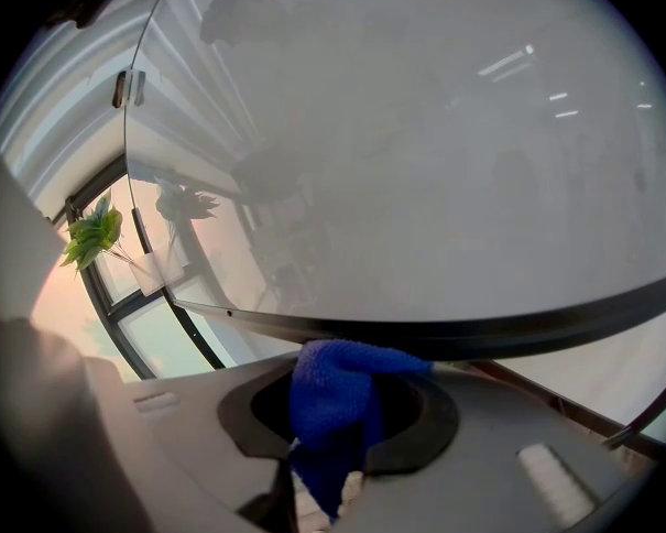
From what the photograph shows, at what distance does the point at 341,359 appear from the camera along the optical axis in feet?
0.242

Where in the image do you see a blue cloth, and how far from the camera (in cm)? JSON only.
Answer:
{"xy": [339, 400], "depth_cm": 6.6}

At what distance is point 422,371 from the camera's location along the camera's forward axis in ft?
0.220

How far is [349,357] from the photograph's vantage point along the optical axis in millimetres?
74

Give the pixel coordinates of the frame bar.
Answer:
(482, 329)

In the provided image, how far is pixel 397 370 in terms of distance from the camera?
70 mm

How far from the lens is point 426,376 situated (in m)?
0.063

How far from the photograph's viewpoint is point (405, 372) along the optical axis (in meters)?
0.069
